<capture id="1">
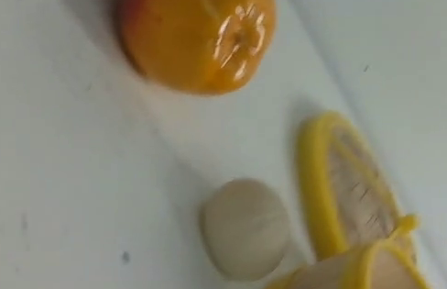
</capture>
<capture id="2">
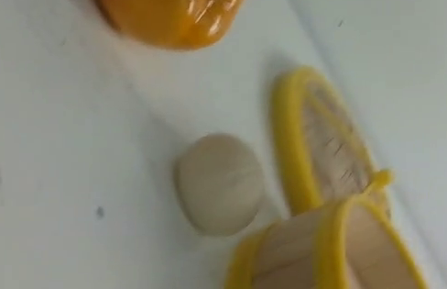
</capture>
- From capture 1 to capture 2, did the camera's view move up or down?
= down
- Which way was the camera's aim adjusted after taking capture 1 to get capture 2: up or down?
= down
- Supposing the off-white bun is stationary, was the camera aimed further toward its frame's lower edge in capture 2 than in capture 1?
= yes
